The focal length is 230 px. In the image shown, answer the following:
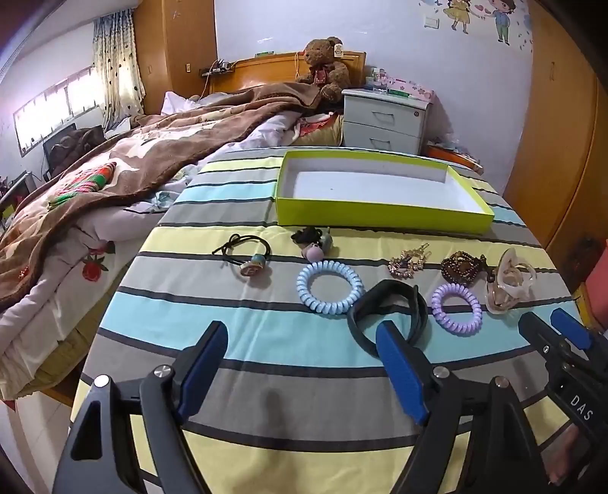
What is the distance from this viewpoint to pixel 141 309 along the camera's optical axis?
17.5 centimetres

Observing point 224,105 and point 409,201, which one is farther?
point 224,105

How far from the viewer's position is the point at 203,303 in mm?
183

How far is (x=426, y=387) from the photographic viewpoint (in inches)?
2.56

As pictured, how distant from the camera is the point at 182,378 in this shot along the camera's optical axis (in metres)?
0.068

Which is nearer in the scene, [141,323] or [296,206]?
[141,323]

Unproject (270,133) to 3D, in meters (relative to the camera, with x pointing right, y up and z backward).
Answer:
(-0.100, 0.420, -0.685)

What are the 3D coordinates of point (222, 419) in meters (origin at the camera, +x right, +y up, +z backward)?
(-0.050, -0.100, -0.118)

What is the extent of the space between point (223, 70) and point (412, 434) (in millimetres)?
2291

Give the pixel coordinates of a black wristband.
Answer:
[387,315]

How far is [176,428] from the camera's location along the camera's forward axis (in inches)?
1.85

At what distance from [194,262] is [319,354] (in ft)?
0.489

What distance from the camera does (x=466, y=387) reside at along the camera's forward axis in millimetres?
61

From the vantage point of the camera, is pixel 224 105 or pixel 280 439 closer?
pixel 280 439

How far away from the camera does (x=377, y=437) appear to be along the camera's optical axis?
10.8 centimetres

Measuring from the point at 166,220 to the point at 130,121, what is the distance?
2431 mm

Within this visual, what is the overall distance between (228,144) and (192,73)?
5.629ft

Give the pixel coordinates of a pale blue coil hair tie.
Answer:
(330, 287)

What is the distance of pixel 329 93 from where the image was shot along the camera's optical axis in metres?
0.937
